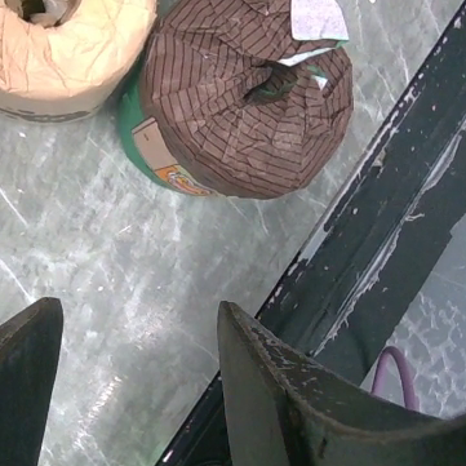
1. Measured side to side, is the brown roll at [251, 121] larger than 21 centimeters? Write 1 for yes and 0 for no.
0
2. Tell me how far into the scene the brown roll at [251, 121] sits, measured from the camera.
25.5 centimeters
